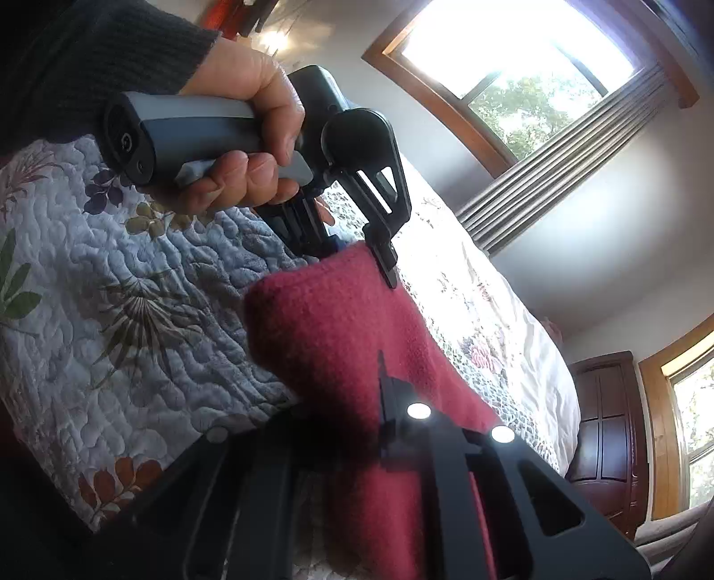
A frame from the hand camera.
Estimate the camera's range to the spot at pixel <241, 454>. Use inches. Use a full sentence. The spot at pixel <241, 454> is at a depth of 2.6 in.
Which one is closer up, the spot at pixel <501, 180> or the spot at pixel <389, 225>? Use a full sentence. Checking the spot at pixel <501, 180> against the spot at pixel <389, 225>, the one with less depth is the spot at pixel <389, 225>.
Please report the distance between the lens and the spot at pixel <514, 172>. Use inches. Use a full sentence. The spot at pixel <514, 172> lies at roughly 53.4 in from the camera.
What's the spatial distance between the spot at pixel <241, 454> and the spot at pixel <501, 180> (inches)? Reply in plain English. Straight-line distance, the spot at pixel <241, 454> to the spot at pixel <501, 180>: 70.6 in.
